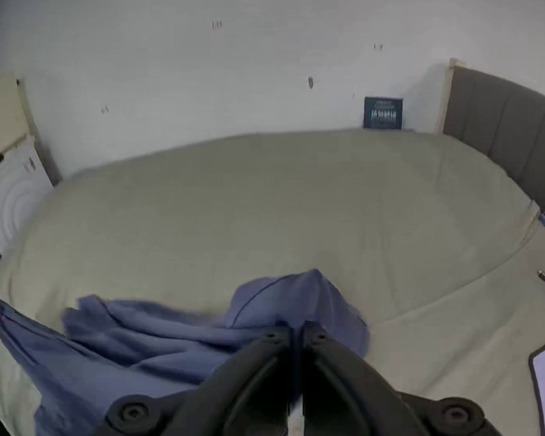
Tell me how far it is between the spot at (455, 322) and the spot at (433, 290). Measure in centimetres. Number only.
6.0
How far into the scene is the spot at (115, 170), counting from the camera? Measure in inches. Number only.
35.6
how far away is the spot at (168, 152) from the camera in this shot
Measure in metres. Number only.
0.902
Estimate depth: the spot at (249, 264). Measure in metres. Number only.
0.365
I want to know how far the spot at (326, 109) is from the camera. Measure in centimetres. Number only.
85.0
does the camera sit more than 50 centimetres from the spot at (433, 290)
No.
